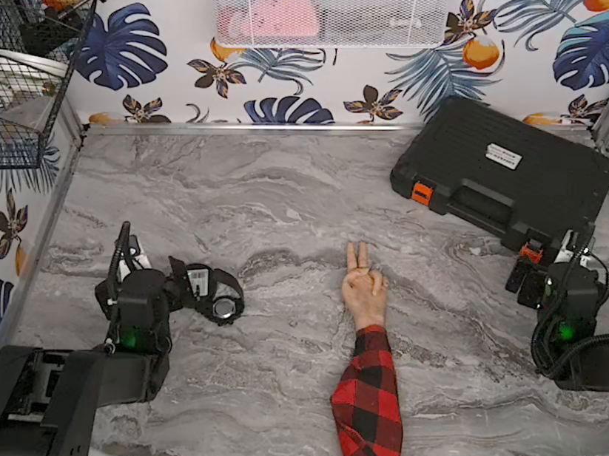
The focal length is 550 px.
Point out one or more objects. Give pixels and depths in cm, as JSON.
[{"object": "pink triangle item", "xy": [286, 1], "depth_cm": 93.8}, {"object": "black plastic tool case", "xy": [533, 186], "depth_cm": 105.9}]
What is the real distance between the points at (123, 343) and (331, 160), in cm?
60.5
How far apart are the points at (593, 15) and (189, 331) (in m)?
0.949
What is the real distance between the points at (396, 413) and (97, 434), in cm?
45.1
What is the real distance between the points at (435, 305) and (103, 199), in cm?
69.1
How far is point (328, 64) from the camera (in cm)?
115.0
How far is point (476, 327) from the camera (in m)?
0.945
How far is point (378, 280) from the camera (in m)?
0.957
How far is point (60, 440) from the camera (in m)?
0.448
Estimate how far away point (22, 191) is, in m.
1.069
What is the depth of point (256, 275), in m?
1.010
